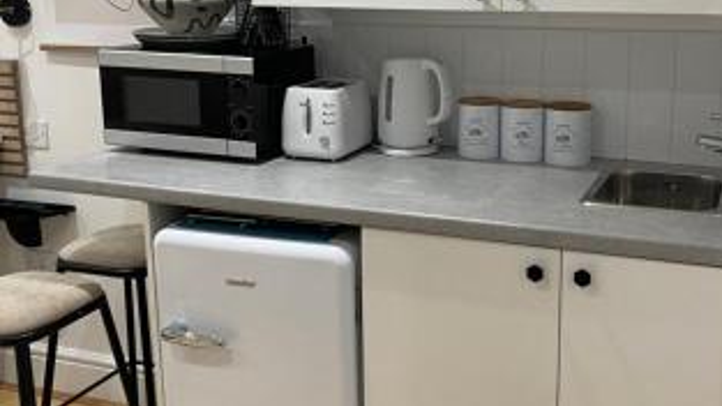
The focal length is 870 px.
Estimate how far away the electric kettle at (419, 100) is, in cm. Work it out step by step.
Edges: (414, 57), (414, 153)
Actual span ~ 25.7 cm
Apparent span = 153 - 57 = 96 px
Depth = focal length * actual span / apparent span = 870 * 25.7 / 96 = 232.9 cm
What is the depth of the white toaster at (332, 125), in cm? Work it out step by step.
Edges: (281, 121), (371, 121)
Actual span ~ 23.1 cm
Apparent span = 371 - 281 = 90 px
Depth = focal length * actual span / apparent span = 870 * 23.1 / 90 = 223.3 cm
